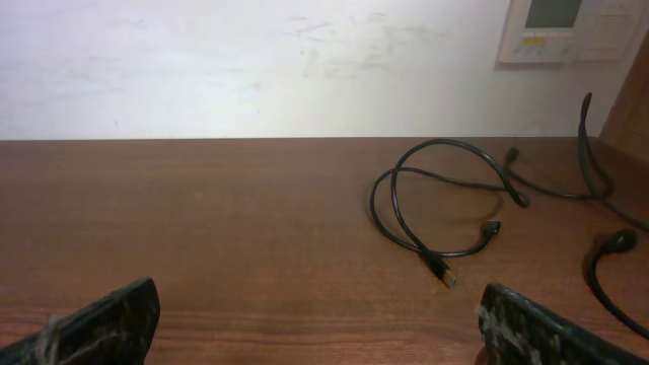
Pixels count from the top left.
How much farther than the surface at 640,197 is the white wall panel at pixel 573,29 from the camera (meters)?

0.080

How much farther than the surface at 379,320 is the surface at 579,76 from the camera (meters)?

0.293

How much farther than the surface at 225,276 is the surface at 264,81 from the camera (meters)?

0.244

